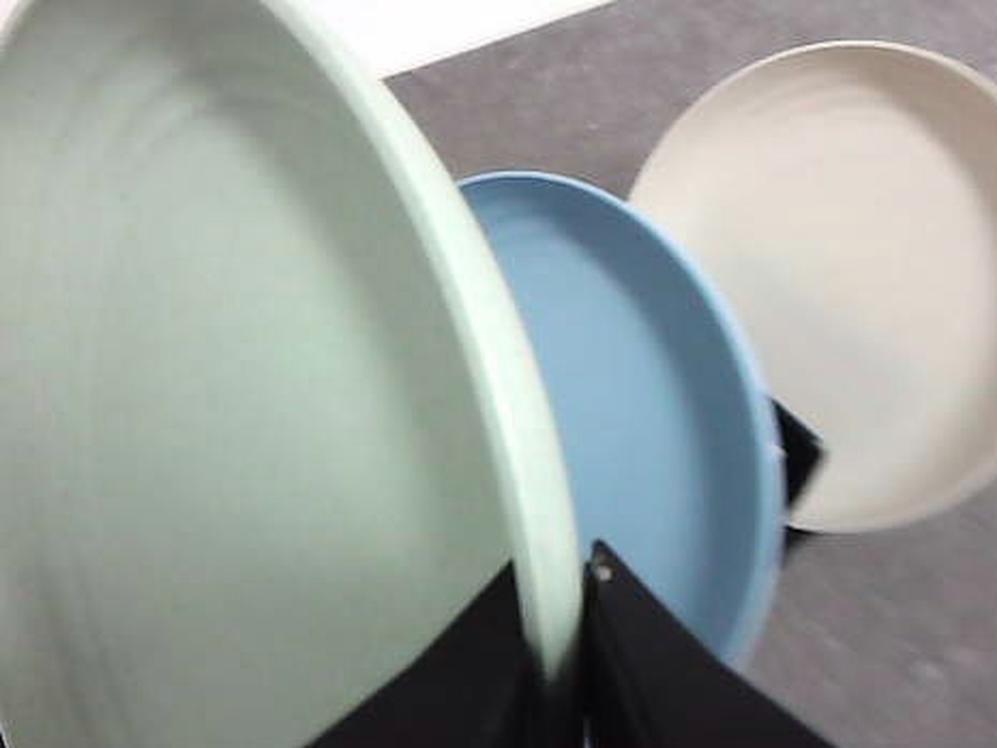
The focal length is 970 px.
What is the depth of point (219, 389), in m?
0.180
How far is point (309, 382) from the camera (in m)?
0.165
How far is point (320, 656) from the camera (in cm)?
17.0
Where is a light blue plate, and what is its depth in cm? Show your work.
Position in the image: (646, 365)
Endpoints: (577, 183), (737, 658)
Size in pixels = sqrt((737 - 577)^2 + (658 - 183)^2) = 501 px
Real size ≈ 14.9 cm
Distance from the camera = focal length * real size / size in pixels = 970 * 14.9 / 501 = 28.8 cm
